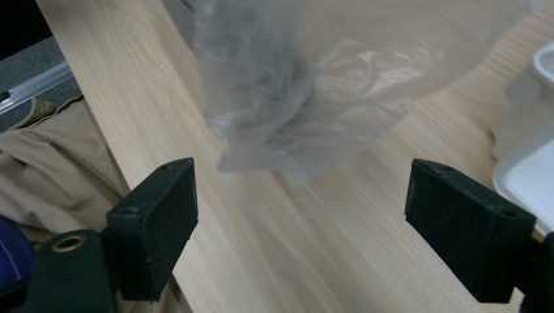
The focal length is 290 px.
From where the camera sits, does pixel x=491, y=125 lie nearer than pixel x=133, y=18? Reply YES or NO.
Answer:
YES
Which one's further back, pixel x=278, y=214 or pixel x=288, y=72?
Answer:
pixel x=288, y=72
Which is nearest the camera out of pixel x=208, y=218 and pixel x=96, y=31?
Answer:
pixel x=208, y=218
